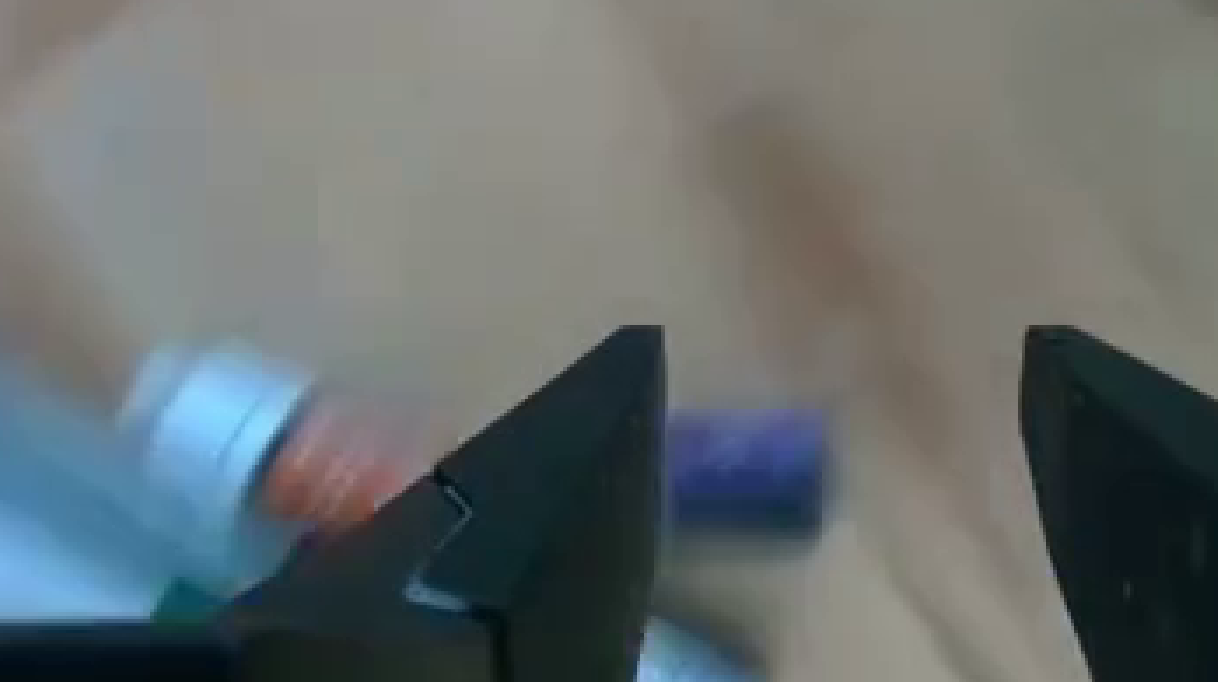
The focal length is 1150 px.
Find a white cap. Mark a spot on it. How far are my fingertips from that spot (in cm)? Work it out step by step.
Where the fingertips would meet: at (874, 392), depth ~ 10.9 cm
White cap: at (218, 396), depth ~ 16.4 cm
Ahead = object depth - fingertip depth = 16.4 - 10.9 = 5.5 cm
Right of the fingertips ~ -8.9 cm
Down from the fingertips ~ 1.0 cm
Total distance = sqrt(ahead**2 + right**2 + down**2) = sqrt(5.5**2 + (-8.9)**2 + 1.0**2) = 10.5 cm
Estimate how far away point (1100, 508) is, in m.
0.092
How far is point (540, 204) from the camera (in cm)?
17.0
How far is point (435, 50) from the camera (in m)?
0.170
